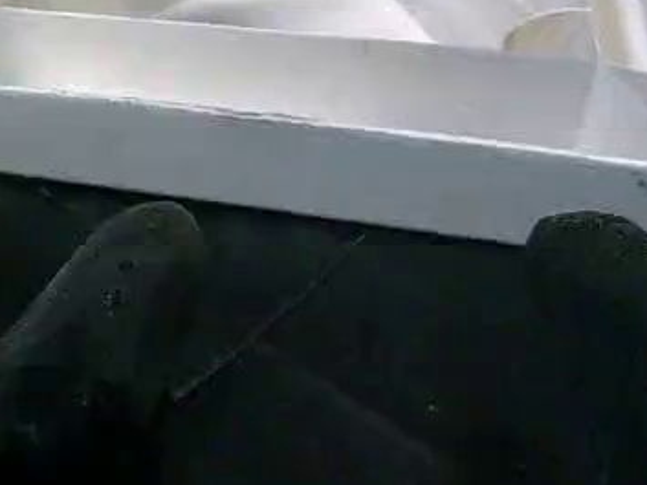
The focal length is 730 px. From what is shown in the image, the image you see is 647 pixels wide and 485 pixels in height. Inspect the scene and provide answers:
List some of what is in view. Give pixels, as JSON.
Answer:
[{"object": "black sheet", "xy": [339, 482]}]

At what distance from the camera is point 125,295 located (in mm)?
86

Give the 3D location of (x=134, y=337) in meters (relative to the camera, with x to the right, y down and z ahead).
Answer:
(-0.021, 0.011, 0.082)

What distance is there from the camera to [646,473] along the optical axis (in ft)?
0.25

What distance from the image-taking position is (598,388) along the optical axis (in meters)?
0.08

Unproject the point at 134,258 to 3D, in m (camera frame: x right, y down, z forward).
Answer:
(-0.024, 0.002, 0.091)

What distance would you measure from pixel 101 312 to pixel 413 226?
0.544 feet

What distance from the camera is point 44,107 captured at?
0.23 m

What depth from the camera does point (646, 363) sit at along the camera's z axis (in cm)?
7.5

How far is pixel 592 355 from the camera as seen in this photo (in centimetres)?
8.5

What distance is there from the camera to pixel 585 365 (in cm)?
8.7

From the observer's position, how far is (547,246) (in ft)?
0.32
